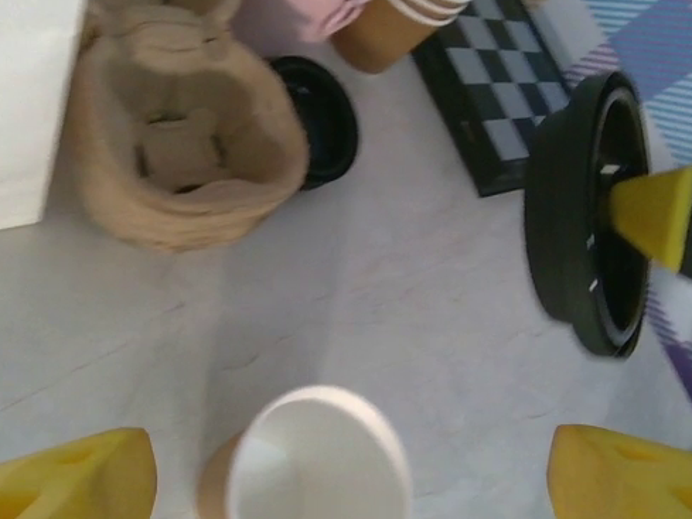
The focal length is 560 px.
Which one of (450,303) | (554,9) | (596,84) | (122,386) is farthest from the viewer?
(554,9)

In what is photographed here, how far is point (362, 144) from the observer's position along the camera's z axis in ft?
1.52

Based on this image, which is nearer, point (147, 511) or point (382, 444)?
point (147, 511)

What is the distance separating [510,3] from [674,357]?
0.45 m

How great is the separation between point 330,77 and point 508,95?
0.727ft

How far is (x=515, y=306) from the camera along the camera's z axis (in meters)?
0.49

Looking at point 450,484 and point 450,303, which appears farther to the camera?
point 450,303

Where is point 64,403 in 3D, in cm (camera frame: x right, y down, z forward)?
(-14.1, 7.2, 27.9)

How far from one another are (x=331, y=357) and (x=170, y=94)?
0.627 feet

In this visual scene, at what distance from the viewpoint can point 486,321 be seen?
462 mm

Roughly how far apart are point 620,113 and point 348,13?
0.865 ft

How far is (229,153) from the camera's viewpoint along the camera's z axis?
31.9 centimetres

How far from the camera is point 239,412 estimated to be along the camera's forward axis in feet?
1.07

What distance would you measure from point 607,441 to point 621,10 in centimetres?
67.8

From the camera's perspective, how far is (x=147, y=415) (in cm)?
29.8

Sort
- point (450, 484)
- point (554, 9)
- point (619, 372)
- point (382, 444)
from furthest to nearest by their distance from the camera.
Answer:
1. point (554, 9)
2. point (619, 372)
3. point (450, 484)
4. point (382, 444)

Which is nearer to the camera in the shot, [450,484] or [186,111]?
[186,111]

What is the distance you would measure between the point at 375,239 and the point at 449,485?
7.21 inches

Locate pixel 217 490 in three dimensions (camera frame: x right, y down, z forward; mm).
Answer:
(-62, 111, 269)

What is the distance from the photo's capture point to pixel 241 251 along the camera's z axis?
365mm

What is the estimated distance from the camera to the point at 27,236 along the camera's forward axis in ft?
0.98

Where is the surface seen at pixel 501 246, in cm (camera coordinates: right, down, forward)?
(14.3, -1.2, 50.9)

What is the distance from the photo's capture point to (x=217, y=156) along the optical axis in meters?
0.32
